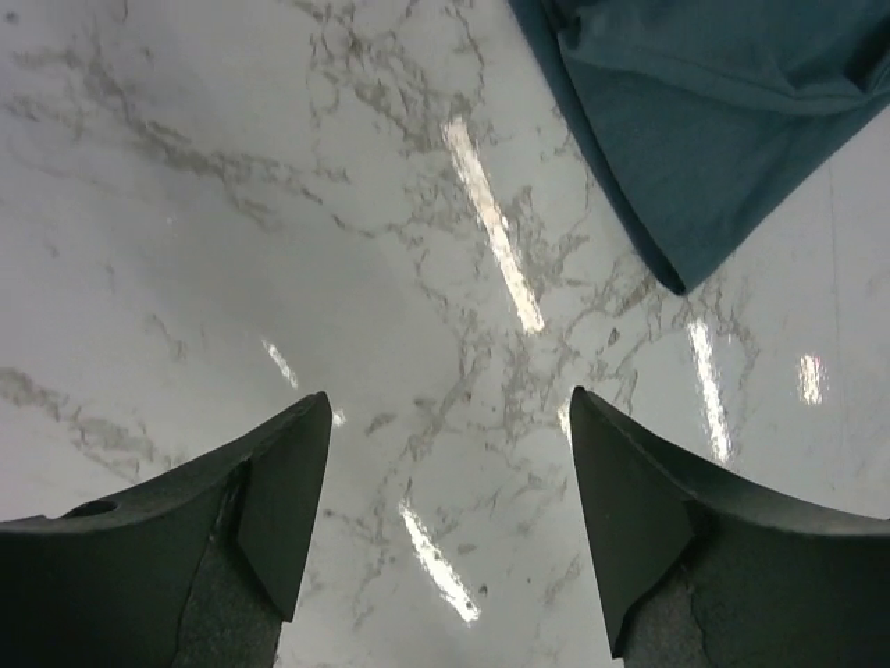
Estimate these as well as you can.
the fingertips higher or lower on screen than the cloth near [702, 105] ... Lower.
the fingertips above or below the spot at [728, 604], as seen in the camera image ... Above.
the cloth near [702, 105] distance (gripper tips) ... 16.3 cm.
